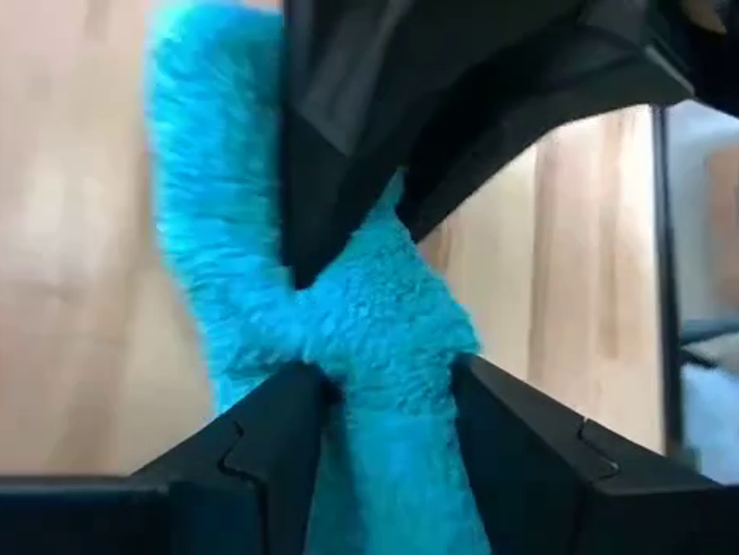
* **move to the towel at pixel (375, 324) in tool frame:** left by 0.5 cm / up by 1.3 cm / back by 0.1 cm
